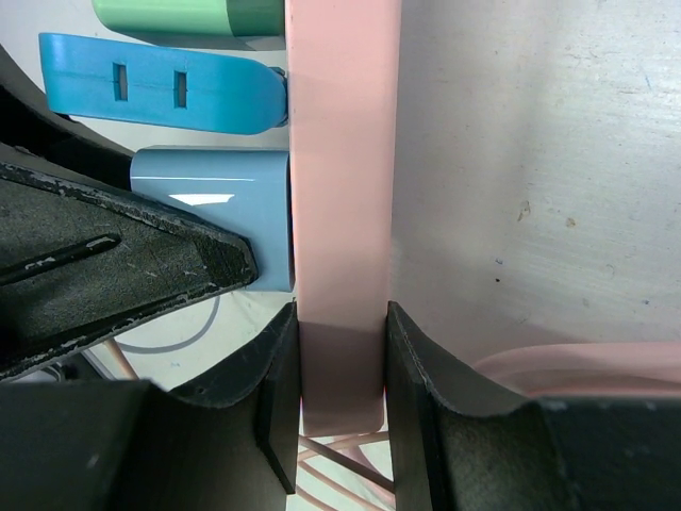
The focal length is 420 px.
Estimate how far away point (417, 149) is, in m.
0.16
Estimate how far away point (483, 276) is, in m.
0.16
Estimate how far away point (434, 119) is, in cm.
15.7
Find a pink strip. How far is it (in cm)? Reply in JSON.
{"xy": [344, 43], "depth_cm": 10.4}
